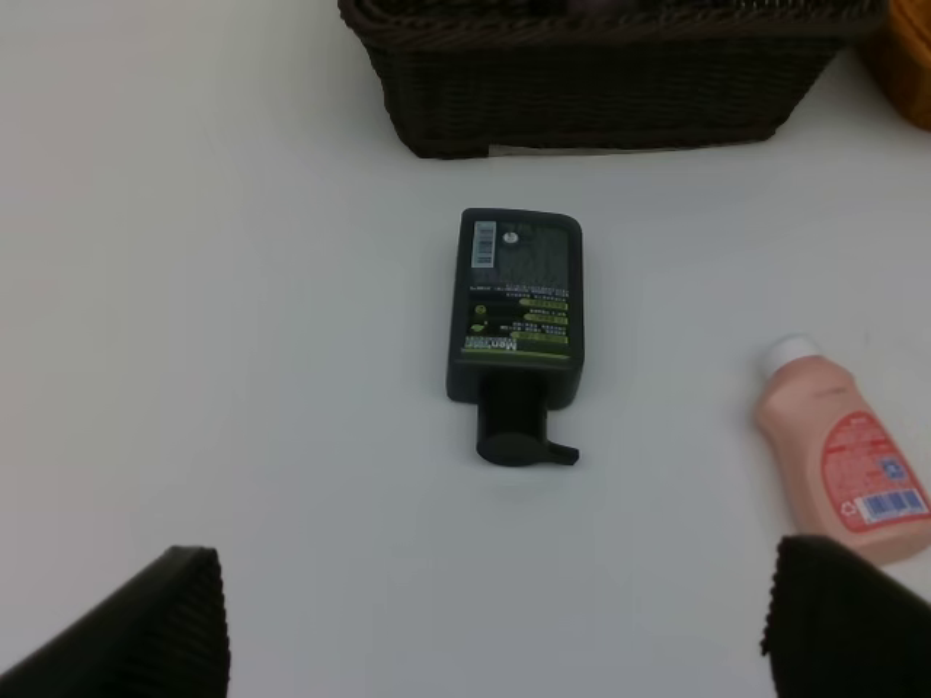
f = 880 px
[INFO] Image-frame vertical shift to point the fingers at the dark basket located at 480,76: Up
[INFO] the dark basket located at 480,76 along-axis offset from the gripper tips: 15 inches
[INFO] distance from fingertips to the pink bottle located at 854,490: 12 inches
